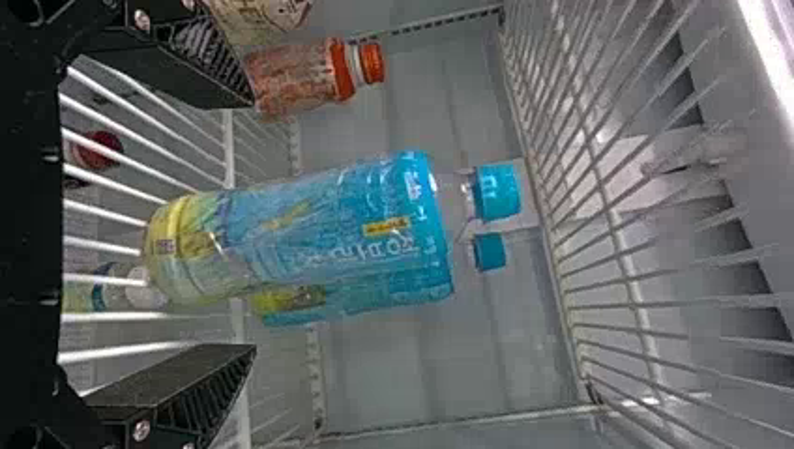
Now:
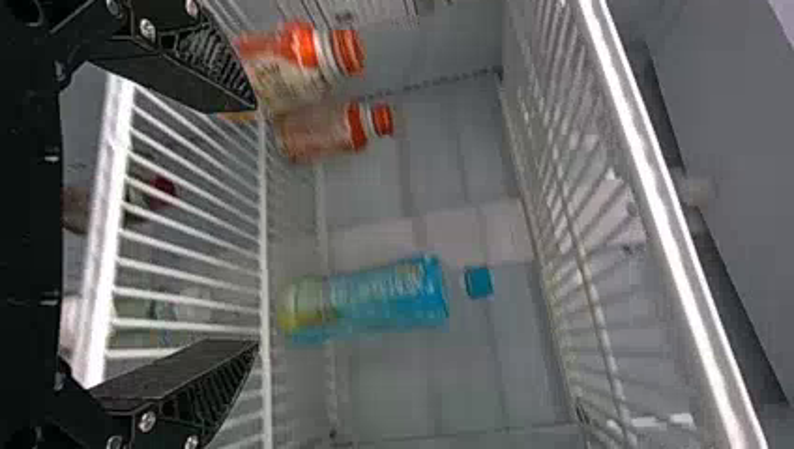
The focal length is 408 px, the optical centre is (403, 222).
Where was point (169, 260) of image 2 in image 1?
[118, 235]
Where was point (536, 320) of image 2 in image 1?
[541, 294]
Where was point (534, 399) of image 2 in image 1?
[540, 379]
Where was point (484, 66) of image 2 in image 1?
[481, 7]
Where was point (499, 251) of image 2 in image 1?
hidden
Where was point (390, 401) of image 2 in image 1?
[381, 385]
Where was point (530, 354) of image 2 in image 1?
[535, 330]
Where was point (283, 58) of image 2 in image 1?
out of view
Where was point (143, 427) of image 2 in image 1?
on the gripper
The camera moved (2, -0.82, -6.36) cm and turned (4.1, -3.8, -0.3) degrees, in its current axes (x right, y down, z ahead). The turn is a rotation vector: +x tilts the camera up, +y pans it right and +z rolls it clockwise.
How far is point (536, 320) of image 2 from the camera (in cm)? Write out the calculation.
Match in image 1: (541, 294)
Lens distortion: small
Without the rotation = (541, 294) rotated by (-4.1, 3.8, 0.3) degrees = (574, 328)
Shift in x = 574 - 536 = 38 px
Pixels from centre = 574 - 403 = 171 px
Depth = (focal length * move right - pixels from centre * move ahead) / shift = (408 * 2 - 171 * (-6.36)) / 38 = (816 - (-1087.56)) / 38 = 1903.56 / 38 = 50.1 cm
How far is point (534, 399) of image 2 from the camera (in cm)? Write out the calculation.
Match in image 1: (540, 379)
Lens distortion: small
Without the rotation = (540, 379) rotated by (-4.1, 3.8, 0.3) degrees = (575, 419)
Shift in x = 575 - 534 = 41 px
Pixels from centre = 575 - 403 = 172 px
Depth = (focal length * move right - pixels from centre * move ahead) / shift = (408 * 2 - 172 * (-6.36)) / 41 = (816 - (-1093.92)) / 41 = 1909.92 / 41 = 46.6 cm
